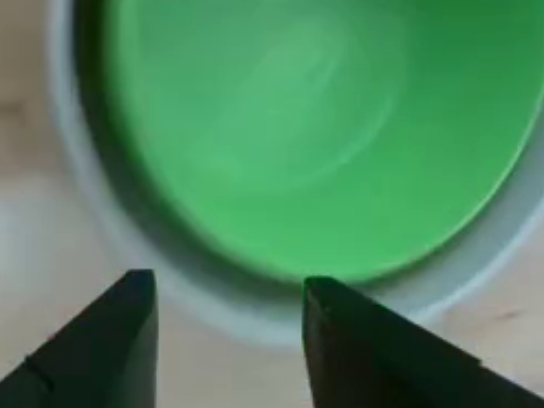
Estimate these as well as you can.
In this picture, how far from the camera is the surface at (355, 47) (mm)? 232 millimeters
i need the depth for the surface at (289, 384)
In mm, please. 280 millimeters
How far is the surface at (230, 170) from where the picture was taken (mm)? 221 millimeters
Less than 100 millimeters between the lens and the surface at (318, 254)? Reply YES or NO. NO
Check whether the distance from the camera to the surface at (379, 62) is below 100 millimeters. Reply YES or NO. NO
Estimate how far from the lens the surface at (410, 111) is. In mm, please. 233 millimeters
